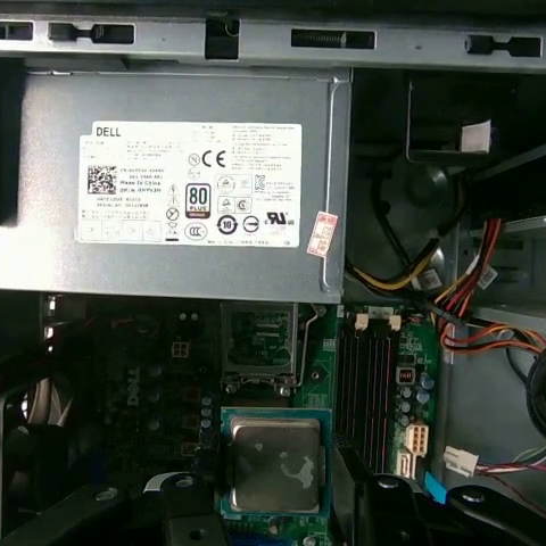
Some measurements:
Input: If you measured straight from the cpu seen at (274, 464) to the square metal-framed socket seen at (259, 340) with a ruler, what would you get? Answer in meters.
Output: That's roughly 0.146 meters.
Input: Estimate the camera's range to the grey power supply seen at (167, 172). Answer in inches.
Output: I'd say 6.1 inches.
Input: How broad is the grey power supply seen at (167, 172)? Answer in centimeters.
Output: I'd put it at 7.9 centimeters.
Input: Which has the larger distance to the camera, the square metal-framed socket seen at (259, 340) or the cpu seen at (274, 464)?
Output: The square metal-framed socket is the farther one.
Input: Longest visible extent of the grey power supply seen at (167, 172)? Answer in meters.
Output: Probably 0.115 meters.
